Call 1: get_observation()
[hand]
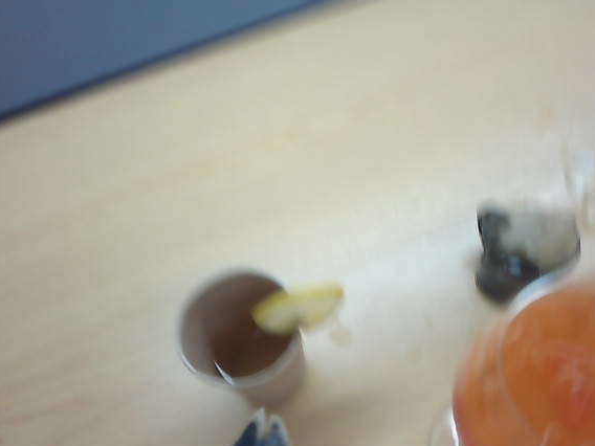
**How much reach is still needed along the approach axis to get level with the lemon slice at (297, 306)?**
15.0cm

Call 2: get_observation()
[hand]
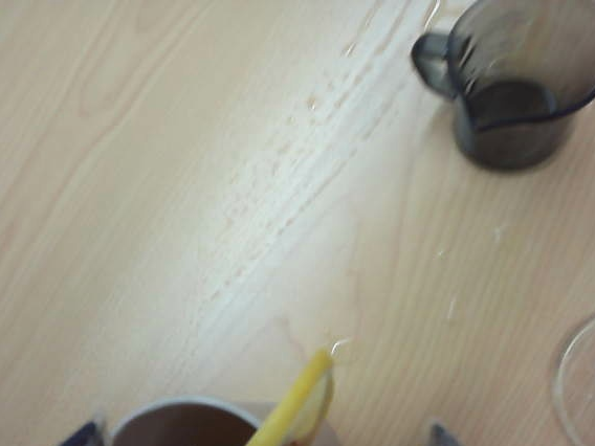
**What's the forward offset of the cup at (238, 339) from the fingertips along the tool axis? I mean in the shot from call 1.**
20.8cm

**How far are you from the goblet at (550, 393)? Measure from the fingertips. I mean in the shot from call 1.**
9.8cm

